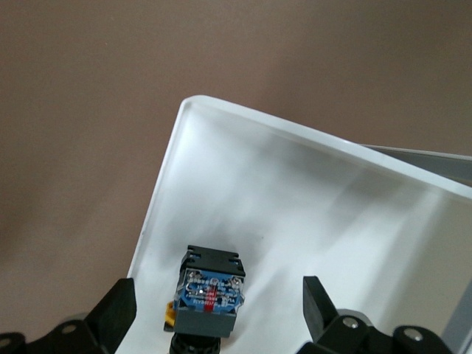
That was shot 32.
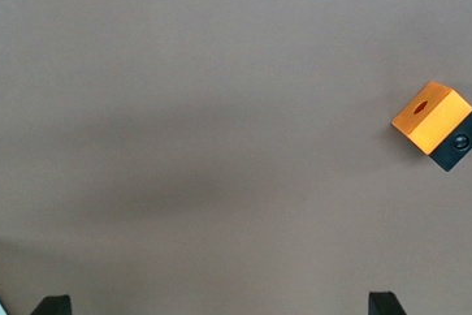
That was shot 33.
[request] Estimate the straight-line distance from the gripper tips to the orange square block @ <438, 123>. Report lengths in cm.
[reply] 44.5 cm
